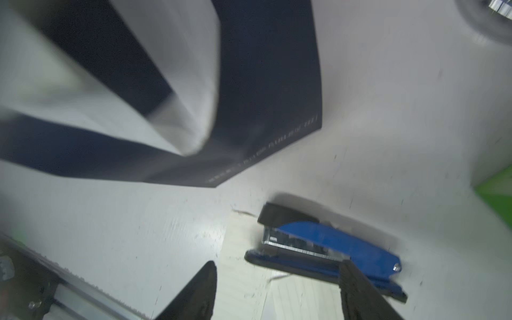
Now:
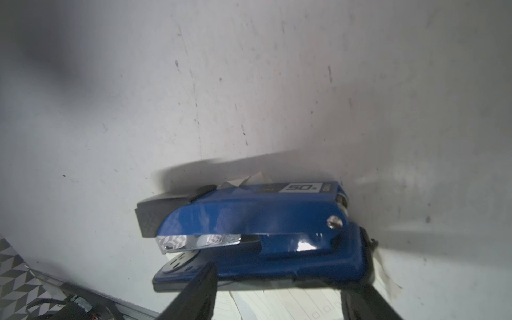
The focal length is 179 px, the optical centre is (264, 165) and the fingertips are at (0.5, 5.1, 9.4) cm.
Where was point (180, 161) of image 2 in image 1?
[301, 195]
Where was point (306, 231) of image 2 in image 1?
[380, 266]
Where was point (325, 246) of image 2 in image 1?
[386, 277]
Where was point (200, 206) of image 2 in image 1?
[323, 228]
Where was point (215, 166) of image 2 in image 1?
[322, 209]
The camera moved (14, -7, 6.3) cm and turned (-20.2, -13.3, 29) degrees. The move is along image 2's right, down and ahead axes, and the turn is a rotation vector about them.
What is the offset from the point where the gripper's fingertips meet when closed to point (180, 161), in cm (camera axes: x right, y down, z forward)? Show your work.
Same point in image 1: (301, 195)
Lens distortion: small
With the camera's turn undone = (301, 195) rotated by (20.2, 13.3, -29) degrees = (342, 98)
Disparity in x = 342 − 180 = 162 px
Pixels from centre = 342 − 264 = 78 px
Depth = (focal length × move right − pixels from centre × move ahead) / disparity = (179 × 14 − 78 × 6.3) / 162 = (2506 − 491.4) / 162 = 2014.6 / 162 = 12.4 cm
Right of the camera = (x − centre x) × depth / focal length = (180 − 264) × 12.4 / 179 = -5.8 cm
Down from the camera = (y − centre y) × depth / focal length = (161 − 165) × 12.4 / 179 = -0.3 cm
From the fingertips = (right, down, depth) − fingertips = (-5.8, -0.3, 12.4) − (0.5, 5.1, 9.4) = (-6.3, -5.4, 3.0) cm
Is that point where the fingertips would close? no
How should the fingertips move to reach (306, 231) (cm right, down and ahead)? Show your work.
Same point in image 1: (380, 266)
Lens distortion: small
With the camera's turn undone = (380, 266) rotated by (20.2, 13.3, -29) degrees = (463, 123)
Disparity in x = 463 − 306 = 157 px
Pixels from centre = 463 − 264 = 199 px
Depth = (focal length × move right − pixels from centre × move ahead) / disparity = (179 × 14 − 199 × 6.3) / 157 = (2506 − 1253.7) / 157 = 1252.3 / 157 = 8.0 cm
Right of the camera ≈ 1.9 cm
Down from the camera ≈ 2.8 cm
From the fingertips = (right, down, depth) − fingertips = (1.9, 2.8, 8.0) − (0.5, 5.1, 9.4) = (1.4, -2.3, -1.4) cm
Is that point where the fingertips would close? no
